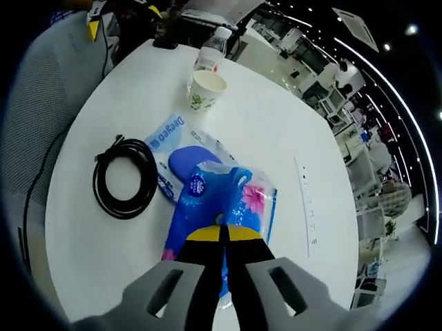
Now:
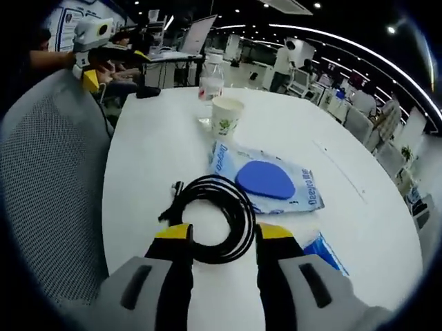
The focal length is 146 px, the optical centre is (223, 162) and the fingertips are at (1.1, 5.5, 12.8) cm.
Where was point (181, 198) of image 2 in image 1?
[113, 150]
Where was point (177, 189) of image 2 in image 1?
[116, 140]
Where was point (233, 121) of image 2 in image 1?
[206, 99]
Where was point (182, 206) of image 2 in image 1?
[112, 157]
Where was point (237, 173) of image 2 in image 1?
[174, 150]
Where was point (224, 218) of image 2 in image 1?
[139, 184]
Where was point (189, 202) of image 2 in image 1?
[119, 157]
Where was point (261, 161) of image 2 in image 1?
[209, 151]
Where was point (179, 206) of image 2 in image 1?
[109, 156]
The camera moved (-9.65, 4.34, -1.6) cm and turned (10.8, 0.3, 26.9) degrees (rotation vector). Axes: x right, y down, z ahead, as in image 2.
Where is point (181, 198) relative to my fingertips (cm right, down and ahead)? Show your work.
Match in image 1: (113, 150)
Lens distortion: too large to triangulate
Estimated depth: about 18.8 cm
Right of the camera: about -5.8 cm
Down from the camera: about 4.9 cm
Offset = (right, down, depth) - fingertips = (-5.8, 4.9, 18.8) - (1.1, 5.5, 12.8) = (-6.9, -0.6, 6.0) cm
Between the fingers? no
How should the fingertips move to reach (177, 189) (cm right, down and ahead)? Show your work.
Match in image 1: (116, 140)
Lens distortion: too large to triangulate
Estimated depth: about 20.0 cm
Right of the camera: about -6.7 cm
Down from the camera: about 3.8 cm
Offset = (right, down, depth) - fingertips = (-6.7, 3.8, 20.0) - (1.1, 5.5, 12.8) = (-7.8, -1.7, 7.2) cm
Between the fingers? no
